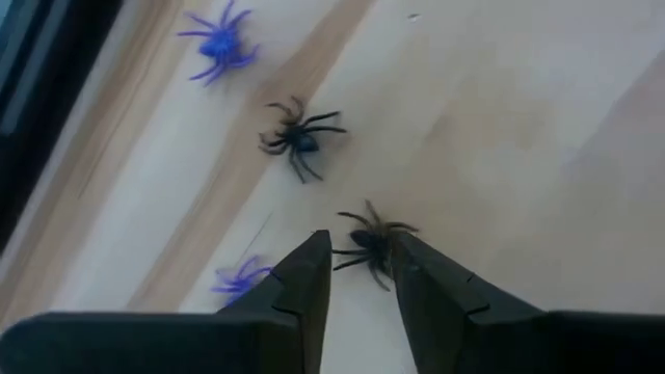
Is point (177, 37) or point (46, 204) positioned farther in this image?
point (46, 204)

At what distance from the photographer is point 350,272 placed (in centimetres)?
12.9

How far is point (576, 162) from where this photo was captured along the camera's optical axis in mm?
110

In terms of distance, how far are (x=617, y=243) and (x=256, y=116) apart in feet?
0.442

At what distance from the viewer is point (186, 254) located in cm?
14.5

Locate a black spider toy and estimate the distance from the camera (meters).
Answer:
(370, 242), 0.127 meters

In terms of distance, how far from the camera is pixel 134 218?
5.88 inches

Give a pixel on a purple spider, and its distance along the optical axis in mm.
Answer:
(217, 44), 135 mm

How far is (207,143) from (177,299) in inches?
2.75

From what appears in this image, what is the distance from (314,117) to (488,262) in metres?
0.082

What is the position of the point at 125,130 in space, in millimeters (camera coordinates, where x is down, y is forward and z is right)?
(-26, 147, -93)

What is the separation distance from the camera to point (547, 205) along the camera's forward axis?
0.371 feet

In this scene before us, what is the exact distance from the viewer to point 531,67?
0.111 m

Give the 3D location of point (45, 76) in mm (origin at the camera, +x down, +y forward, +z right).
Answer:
(-46, 135, -118)

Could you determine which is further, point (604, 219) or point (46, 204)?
point (46, 204)

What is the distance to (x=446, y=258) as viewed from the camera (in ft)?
0.273

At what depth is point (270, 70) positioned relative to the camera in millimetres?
131

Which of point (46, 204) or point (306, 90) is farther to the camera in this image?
point (46, 204)
